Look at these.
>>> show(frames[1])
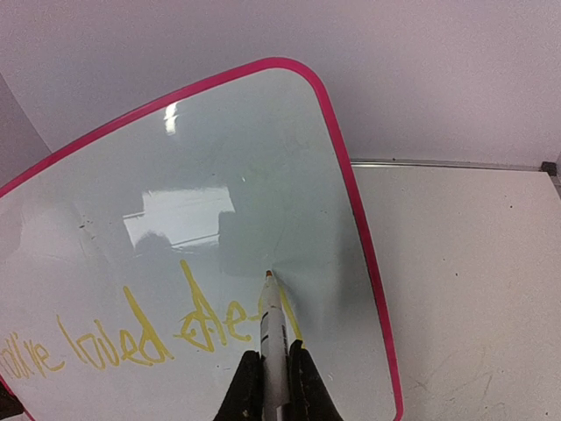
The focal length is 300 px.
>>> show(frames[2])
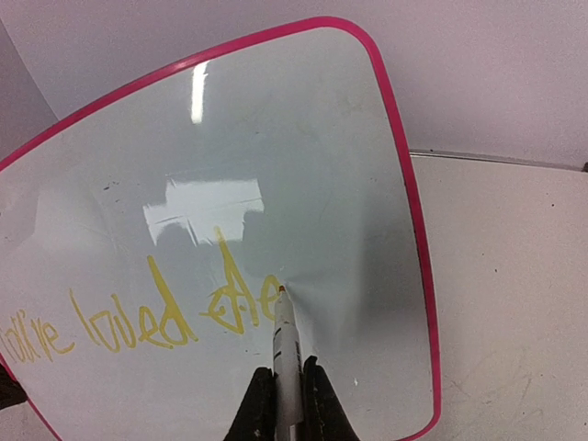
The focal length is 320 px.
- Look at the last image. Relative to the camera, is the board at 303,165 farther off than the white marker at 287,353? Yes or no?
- yes
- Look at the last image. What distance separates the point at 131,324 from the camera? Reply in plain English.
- Roughly 16.6 cm.
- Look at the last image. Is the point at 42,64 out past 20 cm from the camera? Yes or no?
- yes
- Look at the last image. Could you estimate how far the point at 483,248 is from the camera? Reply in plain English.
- Around 30.5 cm.
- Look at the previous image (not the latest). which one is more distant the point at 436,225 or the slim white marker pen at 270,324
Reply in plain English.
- The point at 436,225 is the farther one.
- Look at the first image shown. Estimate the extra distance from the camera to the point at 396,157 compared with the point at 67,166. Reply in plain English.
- Just about 30.8 cm.
